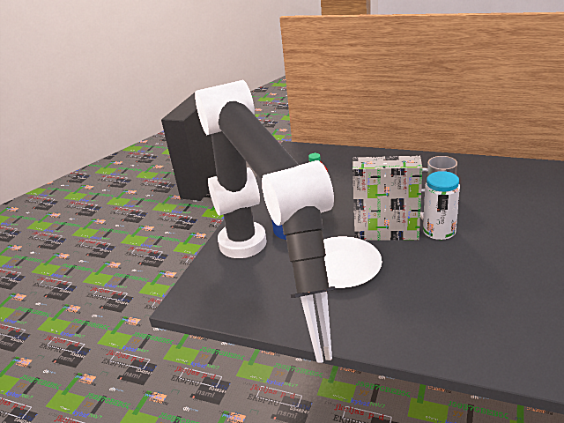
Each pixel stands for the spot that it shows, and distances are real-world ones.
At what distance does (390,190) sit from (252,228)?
347 millimetres

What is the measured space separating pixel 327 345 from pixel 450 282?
1.286 feet

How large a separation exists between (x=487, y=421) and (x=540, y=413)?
168 millimetres

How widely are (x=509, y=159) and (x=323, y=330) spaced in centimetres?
95.7

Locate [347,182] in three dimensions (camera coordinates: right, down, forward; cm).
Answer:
(19.2, -8.4, 157.8)

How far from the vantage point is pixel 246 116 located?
3.416ft

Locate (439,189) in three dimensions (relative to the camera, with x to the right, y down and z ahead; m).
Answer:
(0.359, -0.049, 1.234)

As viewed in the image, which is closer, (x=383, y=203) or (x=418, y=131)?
(x=383, y=203)

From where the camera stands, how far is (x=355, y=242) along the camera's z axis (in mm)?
1315

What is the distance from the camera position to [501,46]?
1.55 meters

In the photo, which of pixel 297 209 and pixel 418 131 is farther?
pixel 418 131

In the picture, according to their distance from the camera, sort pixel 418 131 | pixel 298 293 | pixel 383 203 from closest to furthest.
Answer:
pixel 298 293
pixel 383 203
pixel 418 131

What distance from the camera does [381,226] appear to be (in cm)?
131.2

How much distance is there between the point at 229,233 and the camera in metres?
1.33

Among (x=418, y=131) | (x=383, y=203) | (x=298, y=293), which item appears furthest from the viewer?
(x=418, y=131)

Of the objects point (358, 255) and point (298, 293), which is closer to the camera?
point (298, 293)

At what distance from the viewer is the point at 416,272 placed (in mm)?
1222

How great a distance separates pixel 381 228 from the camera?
4.315 ft

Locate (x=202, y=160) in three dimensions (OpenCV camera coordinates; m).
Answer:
(-0.430, -0.273, 2.917)

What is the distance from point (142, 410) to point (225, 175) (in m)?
1.05

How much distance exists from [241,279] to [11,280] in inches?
68.25

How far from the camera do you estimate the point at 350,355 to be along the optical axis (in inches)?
41.04

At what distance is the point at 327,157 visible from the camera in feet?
5.65
